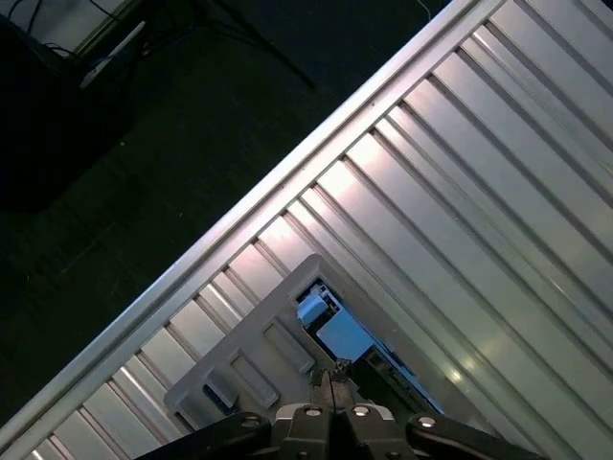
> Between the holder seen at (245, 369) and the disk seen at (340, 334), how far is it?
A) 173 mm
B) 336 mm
A) 173 mm
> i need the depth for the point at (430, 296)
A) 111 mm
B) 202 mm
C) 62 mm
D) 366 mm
D) 366 mm
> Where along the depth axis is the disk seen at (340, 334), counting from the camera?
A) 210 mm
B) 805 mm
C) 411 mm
A) 210 mm
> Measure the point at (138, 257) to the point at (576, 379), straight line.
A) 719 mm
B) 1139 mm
B) 1139 mm
